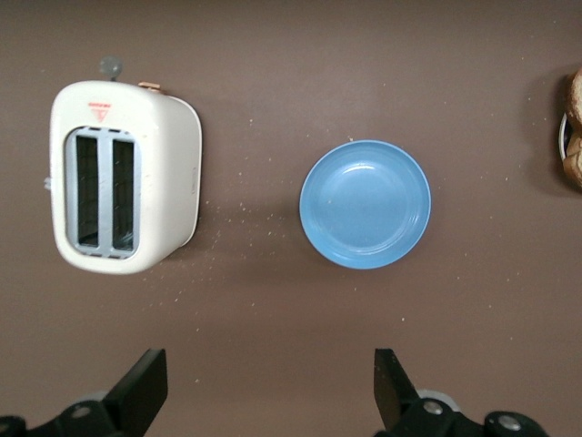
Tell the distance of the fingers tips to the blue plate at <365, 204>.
About 0.418m.

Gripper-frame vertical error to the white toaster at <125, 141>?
Up 0.133m.

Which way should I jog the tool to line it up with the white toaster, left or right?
Left.

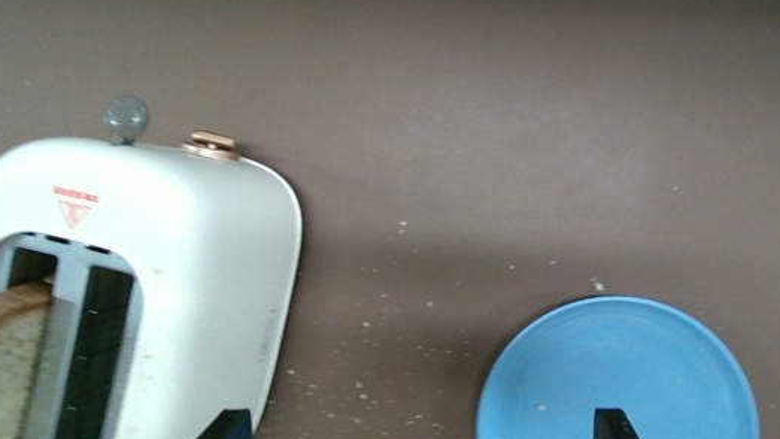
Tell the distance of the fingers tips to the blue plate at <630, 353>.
About 0.301m.

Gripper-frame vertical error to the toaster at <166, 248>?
Up 0.028m.

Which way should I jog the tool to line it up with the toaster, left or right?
Left.

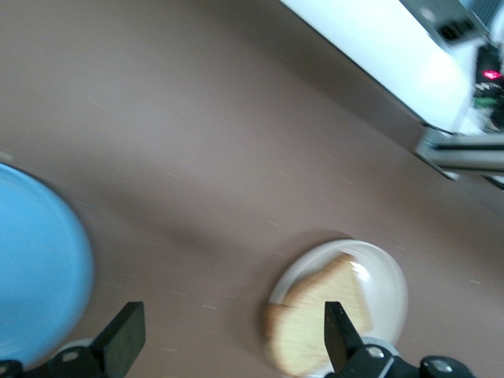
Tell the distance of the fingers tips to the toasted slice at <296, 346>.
About 0.250m.

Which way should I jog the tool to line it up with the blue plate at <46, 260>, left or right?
Left.

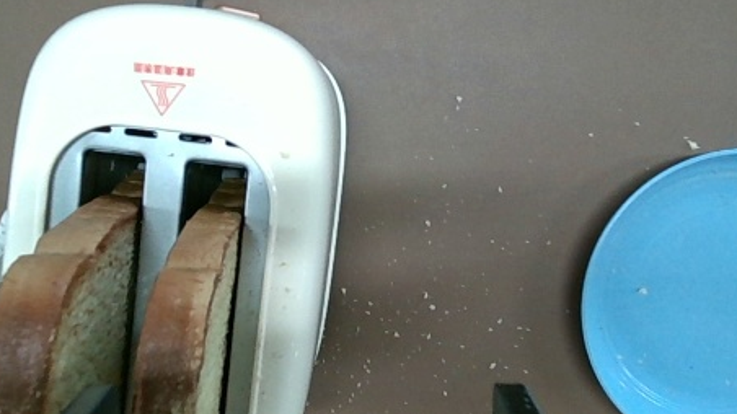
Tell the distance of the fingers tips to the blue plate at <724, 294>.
About 0.355m.

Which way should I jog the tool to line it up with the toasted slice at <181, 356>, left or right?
Left.

